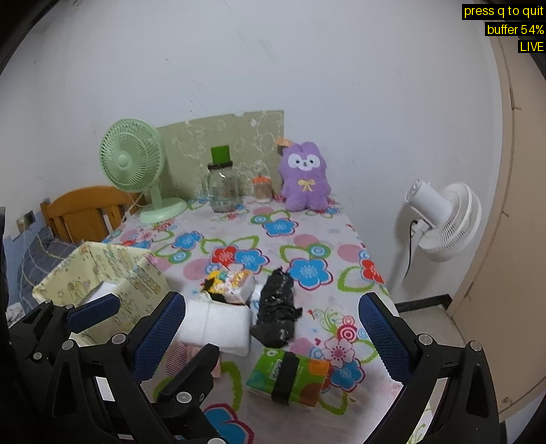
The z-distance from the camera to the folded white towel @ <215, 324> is twenty-three centimetres.
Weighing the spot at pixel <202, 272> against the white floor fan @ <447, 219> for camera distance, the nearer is the spot at pixel <202, 272>.
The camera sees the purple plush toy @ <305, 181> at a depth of fifty-four centimetres.
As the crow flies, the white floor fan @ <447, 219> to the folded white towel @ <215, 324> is sixty-eight centimetres.
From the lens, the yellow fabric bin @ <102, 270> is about twenty-nine centimetres away.
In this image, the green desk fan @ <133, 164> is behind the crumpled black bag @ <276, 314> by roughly twenty-one centimetres.
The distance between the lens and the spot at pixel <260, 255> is thirty-nine centimetres.
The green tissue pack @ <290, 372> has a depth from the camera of seventeen centimetres.
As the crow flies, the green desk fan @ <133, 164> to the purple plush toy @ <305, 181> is forty-six centimetres.
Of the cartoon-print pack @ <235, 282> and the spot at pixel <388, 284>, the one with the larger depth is the spot at pixel <388, 284>.
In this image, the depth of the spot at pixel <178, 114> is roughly fifty-seven centimetres.
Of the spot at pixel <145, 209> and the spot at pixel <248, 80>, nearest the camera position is the spot at pixel <248, 80>.
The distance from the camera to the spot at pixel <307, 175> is fifty-four centimetres.
